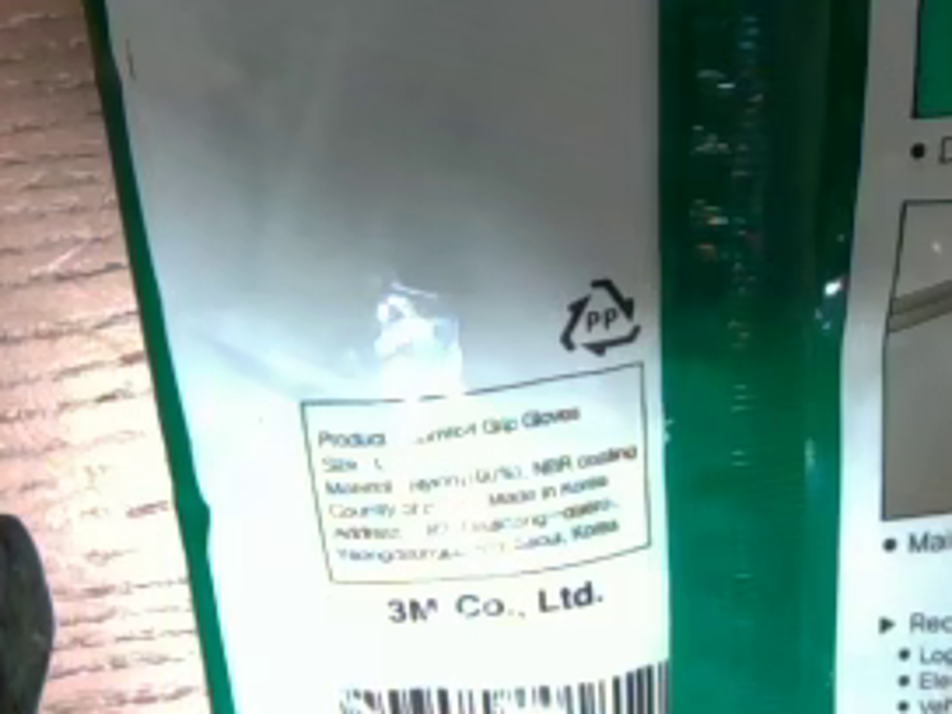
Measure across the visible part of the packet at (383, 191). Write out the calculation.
True size ≈ 4.9 cm
Edges: (120, 194), (652, 188)
Size in the image = sqrt((652 - 120)^2 + (194 - 188)^2) = 532 px
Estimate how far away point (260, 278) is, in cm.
10.7
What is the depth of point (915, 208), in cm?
11.3
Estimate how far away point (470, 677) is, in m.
0.125
